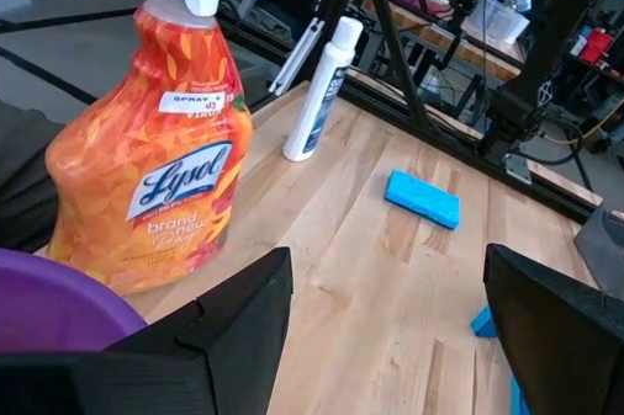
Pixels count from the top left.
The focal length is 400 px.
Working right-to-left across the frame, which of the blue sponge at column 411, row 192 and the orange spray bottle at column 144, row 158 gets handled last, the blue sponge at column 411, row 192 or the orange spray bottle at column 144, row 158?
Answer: the orange spray bottle
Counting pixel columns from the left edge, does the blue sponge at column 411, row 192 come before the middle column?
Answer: no
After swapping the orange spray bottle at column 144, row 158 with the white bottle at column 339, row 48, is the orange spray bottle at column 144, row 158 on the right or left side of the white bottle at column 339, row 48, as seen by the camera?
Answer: right
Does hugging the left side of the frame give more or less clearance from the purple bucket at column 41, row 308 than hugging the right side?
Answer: less
